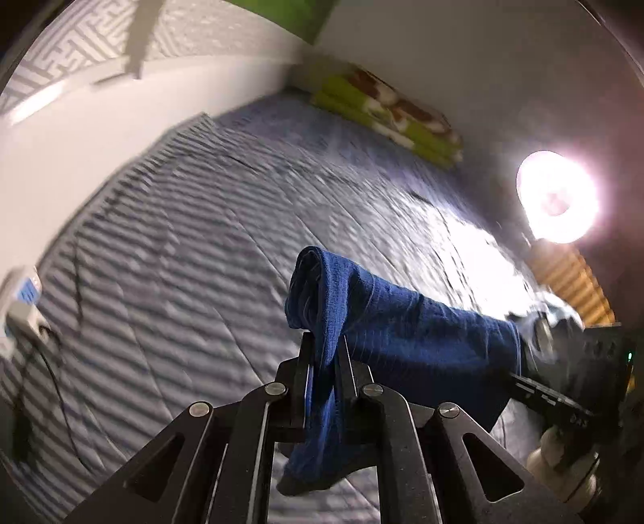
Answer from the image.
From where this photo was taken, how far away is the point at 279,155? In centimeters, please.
around 58.8 centimeters

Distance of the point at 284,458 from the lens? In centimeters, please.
around 20.2 centimeters

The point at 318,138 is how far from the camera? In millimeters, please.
around 812 millimeters

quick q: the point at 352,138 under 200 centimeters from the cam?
yes

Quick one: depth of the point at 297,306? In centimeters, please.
around 14.2 centimeters

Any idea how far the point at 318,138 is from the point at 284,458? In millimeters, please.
around 916 millimeters

